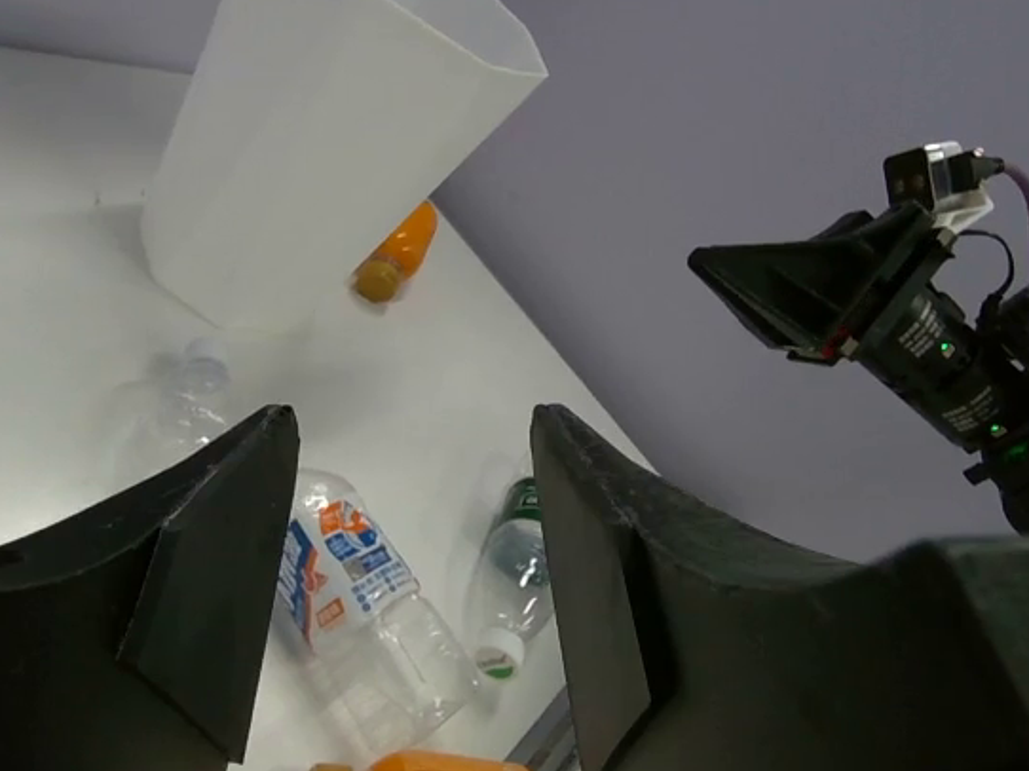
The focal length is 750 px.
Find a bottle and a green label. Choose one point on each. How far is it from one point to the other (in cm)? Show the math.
Bottle: pixel (390, 656), depth: about 40.2 cm
Green label: pixel (521, 504), depth: about 57.1 cm
Difference in the image plane: about 10.0 cm
Depth difference = 57.1 - 40.2 = 16.9 cm
Total distance = sqrt(difference in the image plane^2 + depth difference^2) = sqrt(10.0^2 + 16.9^2) = 19.6 cm
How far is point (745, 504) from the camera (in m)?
0.82
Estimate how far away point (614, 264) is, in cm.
87.1
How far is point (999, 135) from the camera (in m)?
0.65
